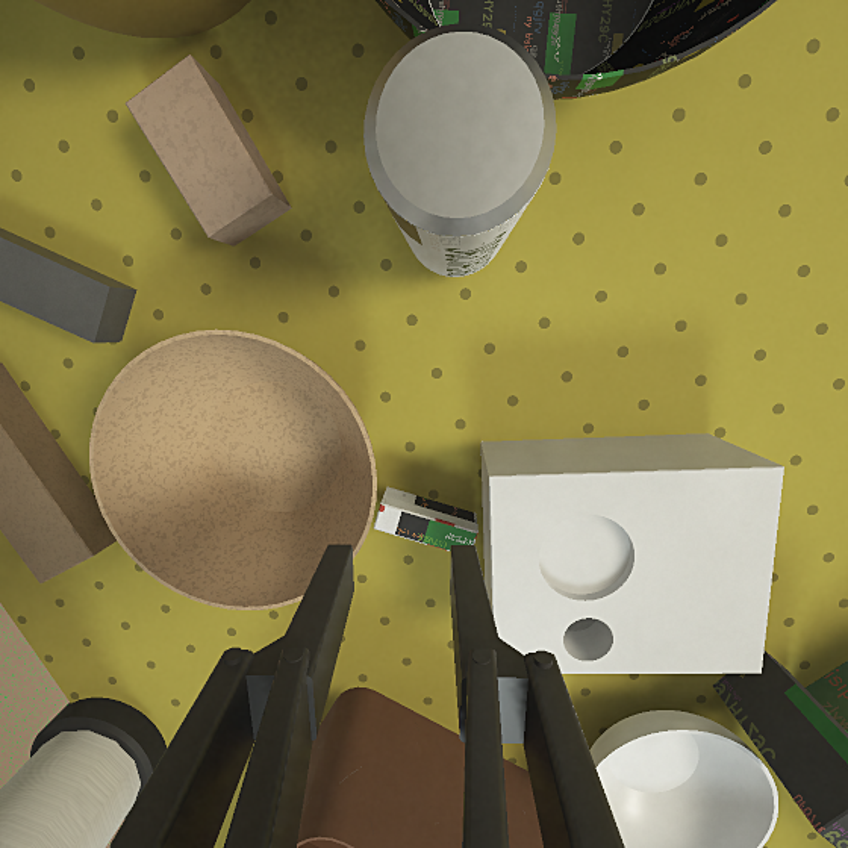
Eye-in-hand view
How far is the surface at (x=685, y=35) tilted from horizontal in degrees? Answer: 66 deg
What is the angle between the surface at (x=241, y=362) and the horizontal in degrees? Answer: 59 deg
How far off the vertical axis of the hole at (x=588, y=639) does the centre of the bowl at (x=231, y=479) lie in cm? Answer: 19.3 cm
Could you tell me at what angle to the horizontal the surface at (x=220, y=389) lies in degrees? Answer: 55 deg
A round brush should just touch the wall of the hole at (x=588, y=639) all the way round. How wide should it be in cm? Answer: 2.4 cm
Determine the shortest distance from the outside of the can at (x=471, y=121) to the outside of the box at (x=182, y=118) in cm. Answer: 6.4 cm
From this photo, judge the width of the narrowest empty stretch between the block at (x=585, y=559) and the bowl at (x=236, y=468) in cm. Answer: 5.3 cm
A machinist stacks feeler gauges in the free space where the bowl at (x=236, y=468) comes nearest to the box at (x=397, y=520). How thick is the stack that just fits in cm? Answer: 1.1 cm
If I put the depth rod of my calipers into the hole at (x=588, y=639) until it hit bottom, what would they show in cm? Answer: 2.4 cm
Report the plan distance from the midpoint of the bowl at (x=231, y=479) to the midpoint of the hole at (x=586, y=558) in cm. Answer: 17.6 cm
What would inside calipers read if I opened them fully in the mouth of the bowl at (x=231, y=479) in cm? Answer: 14.0 cm
